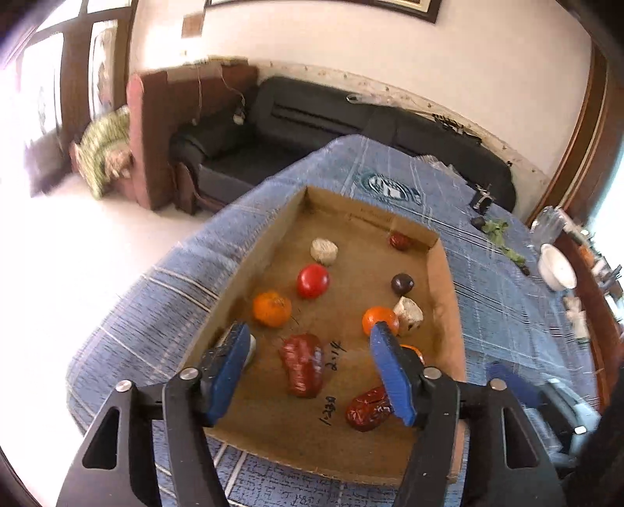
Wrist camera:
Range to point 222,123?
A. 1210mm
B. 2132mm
A.
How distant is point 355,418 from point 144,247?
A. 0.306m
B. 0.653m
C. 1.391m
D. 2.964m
C.
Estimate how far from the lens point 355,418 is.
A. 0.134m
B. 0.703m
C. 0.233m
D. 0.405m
A.
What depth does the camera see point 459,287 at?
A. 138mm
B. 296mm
B.
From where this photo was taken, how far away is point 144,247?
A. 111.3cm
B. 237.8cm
A.
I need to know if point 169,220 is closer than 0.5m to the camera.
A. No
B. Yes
A.
